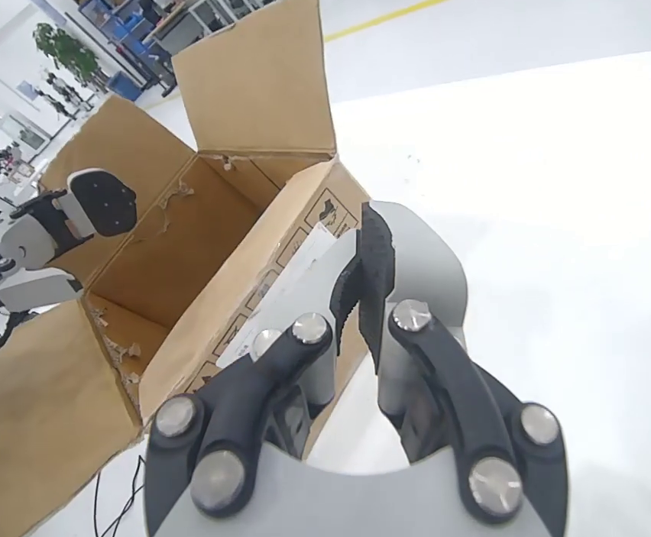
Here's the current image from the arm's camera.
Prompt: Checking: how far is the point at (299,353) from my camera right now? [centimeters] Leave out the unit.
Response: 8.2

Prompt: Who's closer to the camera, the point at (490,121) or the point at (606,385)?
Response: point at (606,385)

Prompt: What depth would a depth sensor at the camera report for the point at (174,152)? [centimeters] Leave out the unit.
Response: 46.4

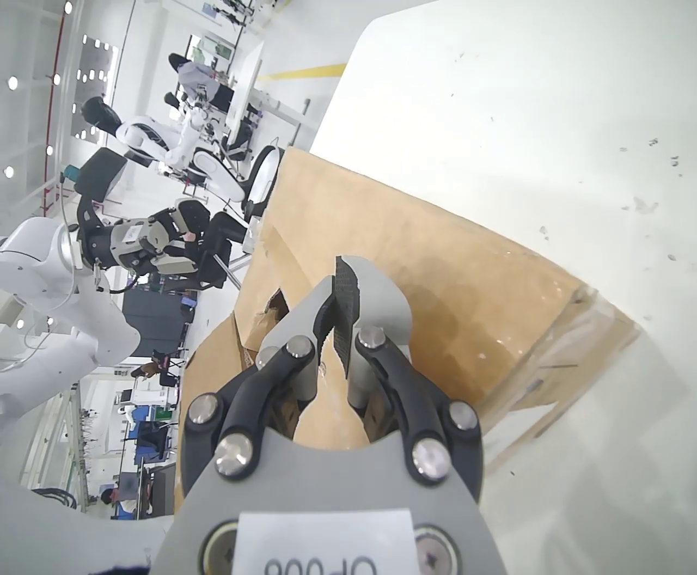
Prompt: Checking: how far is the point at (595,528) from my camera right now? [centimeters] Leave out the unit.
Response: 14.3

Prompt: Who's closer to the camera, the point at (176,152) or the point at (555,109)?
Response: point at (555,109)

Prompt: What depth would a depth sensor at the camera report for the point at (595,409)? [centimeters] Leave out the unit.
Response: 16.1

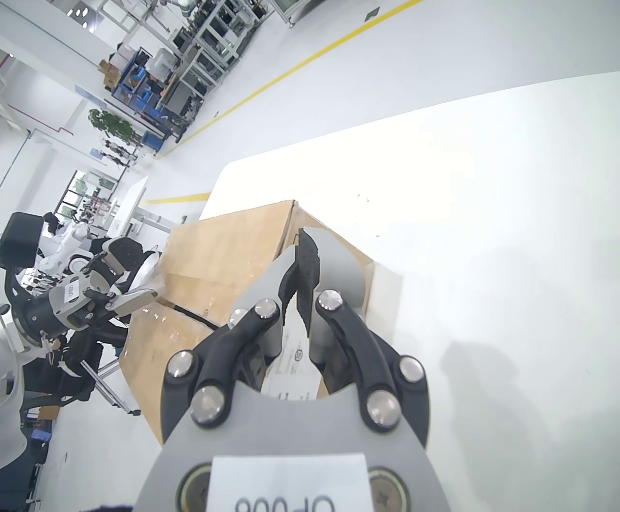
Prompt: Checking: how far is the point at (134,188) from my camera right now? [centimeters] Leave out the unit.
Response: 202.4

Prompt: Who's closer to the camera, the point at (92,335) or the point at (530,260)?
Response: point at (530,260)

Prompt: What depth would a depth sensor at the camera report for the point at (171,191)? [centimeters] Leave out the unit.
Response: 360.7

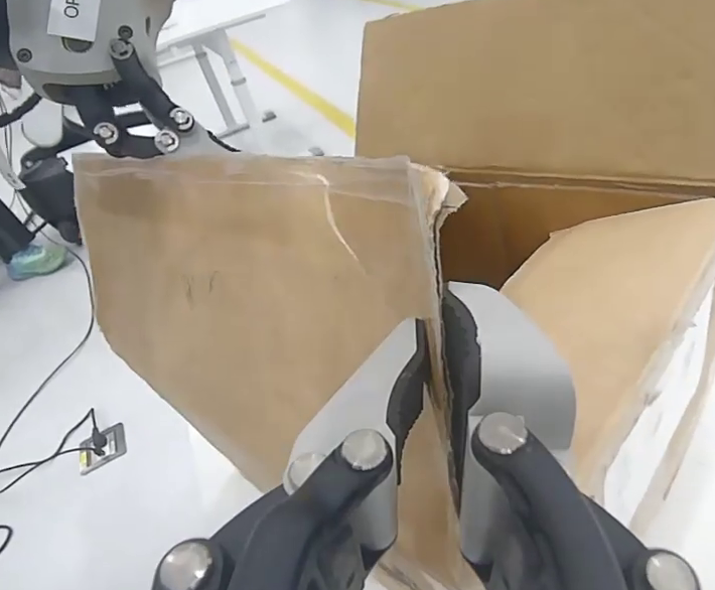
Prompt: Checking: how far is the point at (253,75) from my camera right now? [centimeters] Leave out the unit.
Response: 354.1

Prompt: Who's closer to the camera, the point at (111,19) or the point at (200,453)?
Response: point at (111,19)

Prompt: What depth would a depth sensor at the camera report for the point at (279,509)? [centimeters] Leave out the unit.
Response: 7.7

